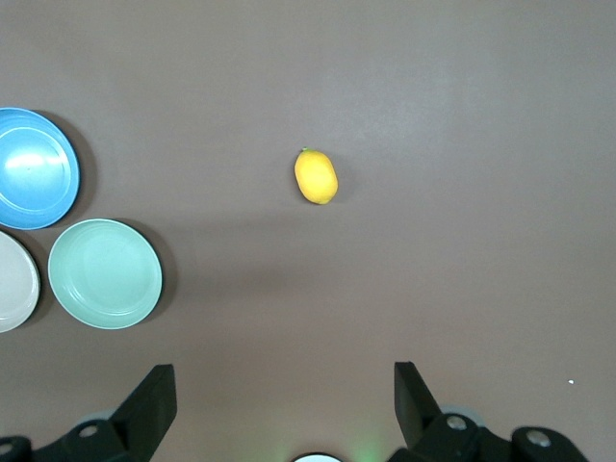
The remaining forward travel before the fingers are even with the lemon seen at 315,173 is 41 cm.
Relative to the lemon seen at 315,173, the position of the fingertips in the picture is lower.
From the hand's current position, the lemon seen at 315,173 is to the right.
